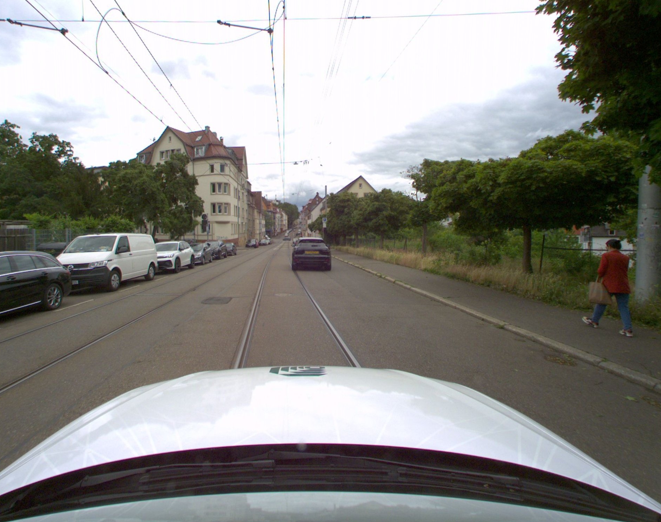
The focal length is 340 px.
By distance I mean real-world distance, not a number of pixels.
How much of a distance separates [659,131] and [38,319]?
1005 cm

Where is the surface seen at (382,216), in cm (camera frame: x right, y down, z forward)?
(353, -313, 2443)

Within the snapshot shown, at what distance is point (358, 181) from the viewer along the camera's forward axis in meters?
67.7

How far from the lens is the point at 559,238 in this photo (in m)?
55.3

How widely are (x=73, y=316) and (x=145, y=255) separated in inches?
267

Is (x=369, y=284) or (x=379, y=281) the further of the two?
(x=379, y=281)

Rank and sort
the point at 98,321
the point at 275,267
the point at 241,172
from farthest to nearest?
the point at 241,172 → the point at 275,267 → the point at 98,321

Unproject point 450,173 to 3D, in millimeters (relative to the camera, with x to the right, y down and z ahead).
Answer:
(3933, -2883, 11641)

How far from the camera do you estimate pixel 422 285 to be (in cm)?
1188

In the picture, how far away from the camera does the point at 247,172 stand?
7489cm

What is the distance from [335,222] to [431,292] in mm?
23348

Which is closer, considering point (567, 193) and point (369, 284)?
point (567, 193)

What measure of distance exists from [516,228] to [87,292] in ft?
44.5

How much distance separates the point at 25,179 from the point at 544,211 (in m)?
52.1

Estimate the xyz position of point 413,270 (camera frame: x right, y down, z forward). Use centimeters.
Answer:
(377, 39, 1659)

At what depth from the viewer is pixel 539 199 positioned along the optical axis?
871 cm

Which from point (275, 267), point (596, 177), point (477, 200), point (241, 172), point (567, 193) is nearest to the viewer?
point (596, 177)

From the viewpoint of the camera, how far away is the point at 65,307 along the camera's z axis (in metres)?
7.91

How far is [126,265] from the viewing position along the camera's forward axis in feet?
36.8

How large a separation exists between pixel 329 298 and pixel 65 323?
5829mm

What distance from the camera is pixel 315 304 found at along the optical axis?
8.27 meters

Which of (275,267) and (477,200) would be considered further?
(275,267)

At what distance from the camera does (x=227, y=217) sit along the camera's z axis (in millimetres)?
53875
